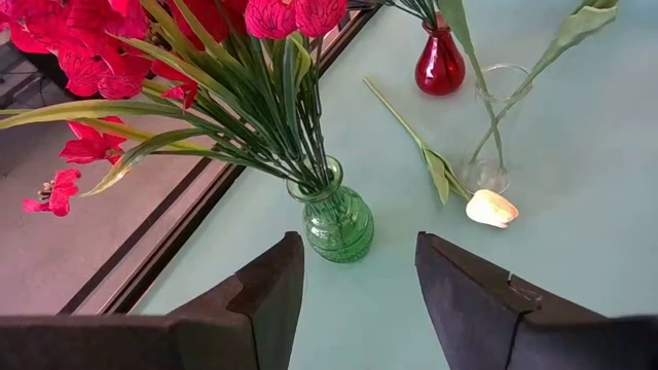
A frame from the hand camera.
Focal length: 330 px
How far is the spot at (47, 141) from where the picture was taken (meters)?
2.328 meters

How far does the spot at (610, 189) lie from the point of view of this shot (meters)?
0.345 meters

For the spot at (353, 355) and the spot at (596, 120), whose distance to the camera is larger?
The spot at (596, 120)

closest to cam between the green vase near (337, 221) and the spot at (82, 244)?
The green vase near (337, 221)

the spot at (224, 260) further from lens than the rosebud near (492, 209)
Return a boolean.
True

